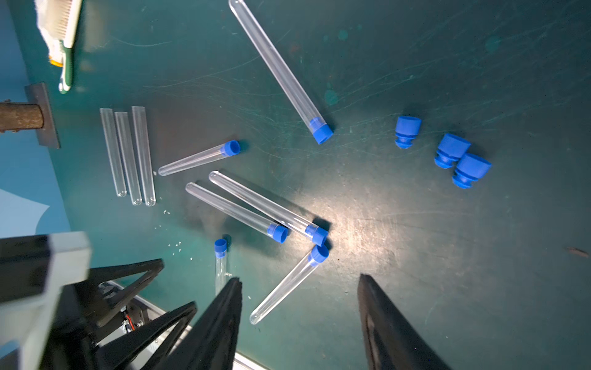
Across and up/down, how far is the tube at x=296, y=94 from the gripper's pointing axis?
Left: 1 mm; up: 62 mm.
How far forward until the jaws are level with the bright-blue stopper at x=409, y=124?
Approximately 84 mm.
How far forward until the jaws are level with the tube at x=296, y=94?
Approximately 140 mm.
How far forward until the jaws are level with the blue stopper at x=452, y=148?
Approximately 70 mm.
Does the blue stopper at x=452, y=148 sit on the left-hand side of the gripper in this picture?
No.
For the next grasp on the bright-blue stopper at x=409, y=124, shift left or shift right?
Right.
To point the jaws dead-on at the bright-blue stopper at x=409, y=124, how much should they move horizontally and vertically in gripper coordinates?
Right: 79 mm; up: 51 mm.
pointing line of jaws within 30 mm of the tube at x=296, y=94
No.
